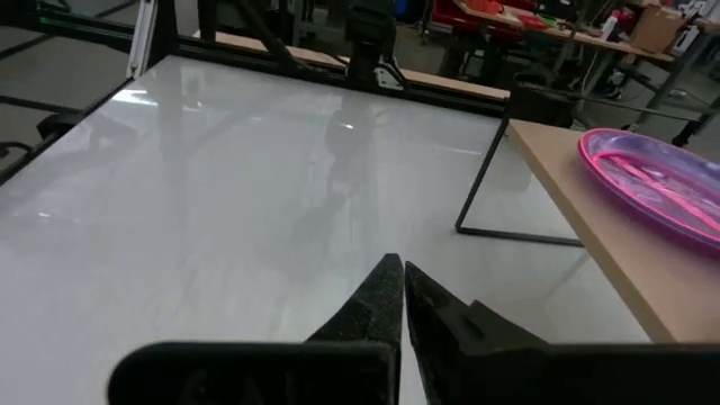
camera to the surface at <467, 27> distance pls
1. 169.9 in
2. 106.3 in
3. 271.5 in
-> 2
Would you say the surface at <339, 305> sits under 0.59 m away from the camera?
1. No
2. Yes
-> 2
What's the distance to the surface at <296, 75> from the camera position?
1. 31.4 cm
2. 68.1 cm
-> 2
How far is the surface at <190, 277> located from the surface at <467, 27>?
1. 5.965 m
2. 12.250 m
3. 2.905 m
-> 3
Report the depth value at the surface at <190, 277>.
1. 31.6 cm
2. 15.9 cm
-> 1
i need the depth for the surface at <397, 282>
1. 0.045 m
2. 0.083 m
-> 2
